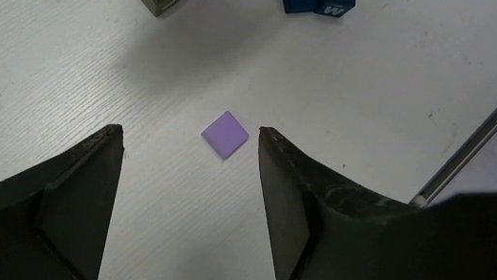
fingertips to the right of the lilac block at x=225, y=136? Write 1 for yes and 0 for no. 0
Does a forward move of 7 cm take the gripper's fingertips past the lilac block at x=225, y=136? Write 1 for yes and 0 for no. 0
